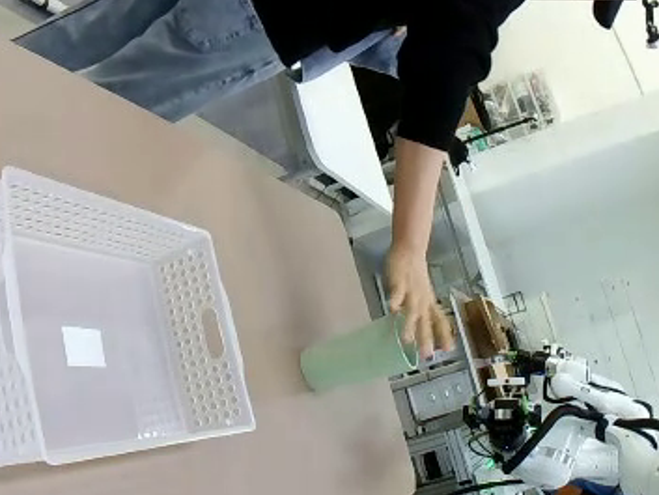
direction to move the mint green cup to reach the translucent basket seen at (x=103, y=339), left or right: left
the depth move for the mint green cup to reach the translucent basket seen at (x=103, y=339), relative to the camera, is closer
